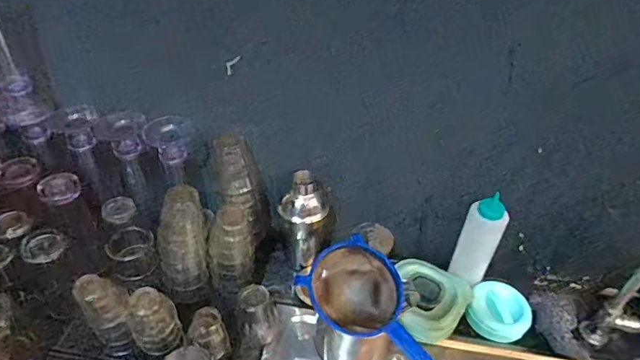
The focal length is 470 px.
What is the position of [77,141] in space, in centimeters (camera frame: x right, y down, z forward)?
(-40.2, -6.3, 78.4)

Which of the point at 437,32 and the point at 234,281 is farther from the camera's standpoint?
the point at 234,281

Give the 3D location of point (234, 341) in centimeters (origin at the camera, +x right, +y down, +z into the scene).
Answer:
(-13.2, 24.8, 71.7)

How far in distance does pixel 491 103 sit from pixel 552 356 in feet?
1.34

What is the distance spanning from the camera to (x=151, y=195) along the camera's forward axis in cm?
79.5

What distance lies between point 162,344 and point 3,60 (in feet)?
1.60

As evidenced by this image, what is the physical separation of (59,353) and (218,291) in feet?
0.80

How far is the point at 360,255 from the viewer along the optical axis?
2.265 ft

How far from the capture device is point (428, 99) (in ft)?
2.40

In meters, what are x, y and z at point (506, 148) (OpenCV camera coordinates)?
(0.283, -0.048, 0.719)

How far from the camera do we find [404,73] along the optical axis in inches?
28.67

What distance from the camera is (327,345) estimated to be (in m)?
0.71

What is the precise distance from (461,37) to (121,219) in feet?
1.93

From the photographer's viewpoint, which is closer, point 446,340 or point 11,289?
point 11,289

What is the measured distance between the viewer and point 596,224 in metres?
0.77

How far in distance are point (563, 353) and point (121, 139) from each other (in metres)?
0.78

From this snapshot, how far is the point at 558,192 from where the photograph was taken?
77.6 cm

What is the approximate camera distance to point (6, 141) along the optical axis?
768 millimetres

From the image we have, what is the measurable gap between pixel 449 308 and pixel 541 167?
10.50 inches

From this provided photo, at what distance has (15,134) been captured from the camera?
0.77 metres

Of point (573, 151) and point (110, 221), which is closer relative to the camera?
point (573, 151)
